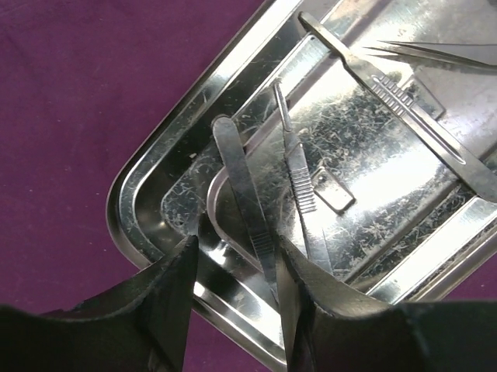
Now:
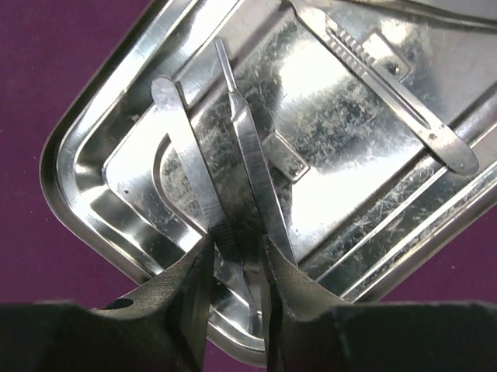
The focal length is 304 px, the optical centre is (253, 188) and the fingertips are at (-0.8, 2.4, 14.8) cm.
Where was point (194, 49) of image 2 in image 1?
[252, 94]
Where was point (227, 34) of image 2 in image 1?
[282, 80]
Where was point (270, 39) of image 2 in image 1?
[320, 84]
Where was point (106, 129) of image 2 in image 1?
[166, 165]
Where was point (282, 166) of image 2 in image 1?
[328, 197]
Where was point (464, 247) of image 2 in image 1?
[493, 267]
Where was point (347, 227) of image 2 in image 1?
[386, 251]
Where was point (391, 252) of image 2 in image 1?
[427, 273]
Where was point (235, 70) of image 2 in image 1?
[289, 112]
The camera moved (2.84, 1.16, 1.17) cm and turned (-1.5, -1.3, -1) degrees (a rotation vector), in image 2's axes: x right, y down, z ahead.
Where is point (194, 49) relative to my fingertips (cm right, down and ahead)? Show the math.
Match in image 1: (252, 94)
Lens distortion: small
Corrected for the turn = (252, 94) rotated by (1.5, 1.3, 1) degrees = (261, 85)
Parallax in x = 261 − 194 = 67 px
Pixels from centre = 261 − 253 = 8 px
Depth = (focal length × move right − pixels from centre × move ahead) / parallax = (304 × 2.84 − 8 × 1.17) / 67 = (863.36 − 9.36) / 67 = 854 / 67 = 12.7 cm
Right of the camera = (x − centre x) × depth / focal length = (194 − 253) × 12.7 / 304 = -2.5 cm
Down from the camera = (y − centre y) × depth / focal length = (49 − 188) × 12.7 / 304 = -5.8 cm
Offset = (right, down, depth) − fingertips = (-2.5, -5.8, 12.7) − (-0.8, 2.4, 14.8) = (-1.7, -8.2, -2.1) cm
Between the fingers? no
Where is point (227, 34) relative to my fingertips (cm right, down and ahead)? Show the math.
Match in image 1: (282, 80)
Lens distortion: small
Corrected for the turn = (282, 80) rotated by (1.5, 1.3, 1) degrees = (291, 71)
Parallax in x = 291 − 227 = 64 px
Pixels from centre = 291 − 253 = 38 px
Depth = (focal length × move right − pixels from centre × move ahead) / parallax = (304 × 2.84 − 38 × 1.17) / 64 = (863.36 − 44.46) / 64 = 818.9 / 64 = 12.8 cm
Right of the camera = (x − centre x) × depth / focal length = (227 − 253) × 12.8 / 304 = -1.1 cm
Down from the camera = (y − centre y) × depth / focal length = (34 − 188) × 12.8 / 304 = -6.5 cm
Offset = (right, down, depth) − fingertips = (-1.1, -6.5, 12.8) − (-0.8, 2.4, 14.8) = (-0.3, -8.9, -2.0) cm
Between the fingers? no
